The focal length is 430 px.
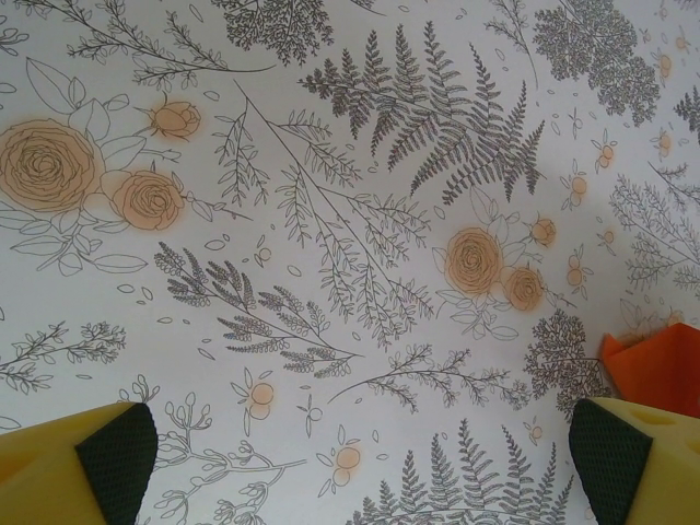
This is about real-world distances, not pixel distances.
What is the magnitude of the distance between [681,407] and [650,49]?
261mm

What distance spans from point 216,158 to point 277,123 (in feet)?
0.12

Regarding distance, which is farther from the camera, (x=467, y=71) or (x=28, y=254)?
(x=467, y=71)

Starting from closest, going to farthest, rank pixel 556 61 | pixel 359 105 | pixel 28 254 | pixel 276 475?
pixel 28 254 → pixel 276 475 → pixel 359 105 → pixel 556 61

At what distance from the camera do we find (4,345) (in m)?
0.17

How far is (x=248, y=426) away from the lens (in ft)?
0.67

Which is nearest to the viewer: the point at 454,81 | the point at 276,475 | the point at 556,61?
the point at 276,475

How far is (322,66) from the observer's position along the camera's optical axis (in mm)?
221

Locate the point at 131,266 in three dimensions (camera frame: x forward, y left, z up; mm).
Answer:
(187, 98, -1)

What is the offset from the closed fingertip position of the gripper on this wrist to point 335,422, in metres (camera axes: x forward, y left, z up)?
(0.125, 0.011, -0.048)

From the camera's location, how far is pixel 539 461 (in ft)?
0.87

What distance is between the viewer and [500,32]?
262 mm

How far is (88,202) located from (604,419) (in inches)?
7.84

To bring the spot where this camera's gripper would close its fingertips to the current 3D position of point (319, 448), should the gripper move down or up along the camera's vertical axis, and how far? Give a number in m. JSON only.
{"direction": "down", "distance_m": 0.060}

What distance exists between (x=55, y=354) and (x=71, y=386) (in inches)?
0.59

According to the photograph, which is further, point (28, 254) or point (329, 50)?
point (329, 50)

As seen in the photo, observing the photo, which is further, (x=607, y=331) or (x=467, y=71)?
(x=607, y=331)

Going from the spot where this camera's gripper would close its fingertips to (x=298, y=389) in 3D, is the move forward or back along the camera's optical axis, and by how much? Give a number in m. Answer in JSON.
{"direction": "forward", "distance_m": 0.119}

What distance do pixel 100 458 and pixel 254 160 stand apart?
0.16 meters

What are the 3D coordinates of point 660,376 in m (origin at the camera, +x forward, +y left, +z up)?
(0.294, -0.214, -0.079)

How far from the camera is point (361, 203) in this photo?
0.23 metres

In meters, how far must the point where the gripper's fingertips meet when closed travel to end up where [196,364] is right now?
0.13

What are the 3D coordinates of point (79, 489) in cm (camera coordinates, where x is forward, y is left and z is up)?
(7.1, 4.6, -3.8)

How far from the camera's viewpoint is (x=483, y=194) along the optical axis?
255mm

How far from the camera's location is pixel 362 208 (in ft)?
0.74

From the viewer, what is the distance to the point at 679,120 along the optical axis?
0.32 meters

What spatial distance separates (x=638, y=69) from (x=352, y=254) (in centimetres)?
26.0
